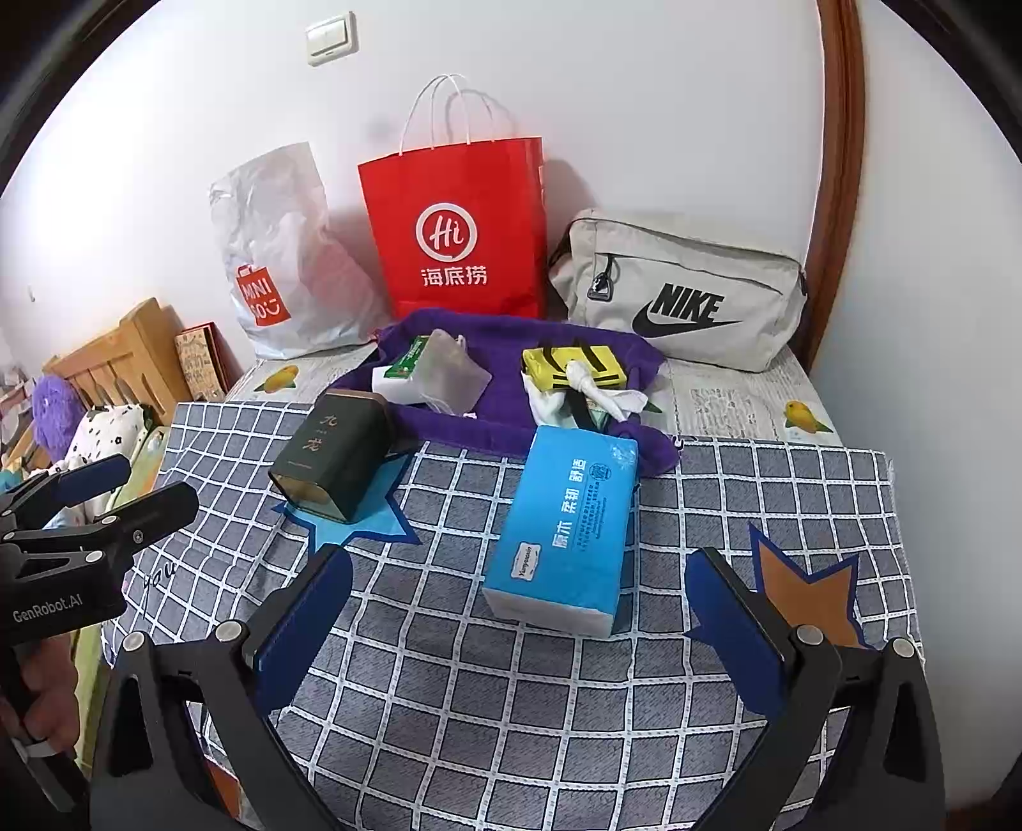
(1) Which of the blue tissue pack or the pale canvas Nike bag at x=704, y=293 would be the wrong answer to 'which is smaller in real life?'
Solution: the pale canvas Nike bag
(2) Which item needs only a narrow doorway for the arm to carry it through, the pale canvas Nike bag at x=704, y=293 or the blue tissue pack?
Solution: the blue tissue pack
